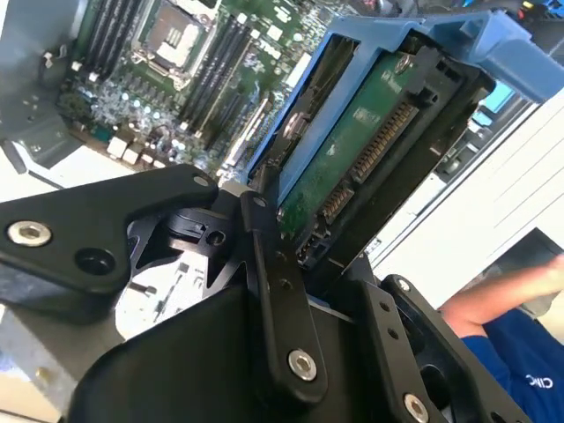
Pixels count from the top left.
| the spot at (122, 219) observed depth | 0.079 m |
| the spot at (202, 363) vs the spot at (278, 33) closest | the spot at (202, 363) |
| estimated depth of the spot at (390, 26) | 0.108 m |
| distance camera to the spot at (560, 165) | 0.516 m |
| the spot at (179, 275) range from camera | 0.597 m |
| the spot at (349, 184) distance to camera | 0.106 m |
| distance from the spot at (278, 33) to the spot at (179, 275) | 0.409 m |
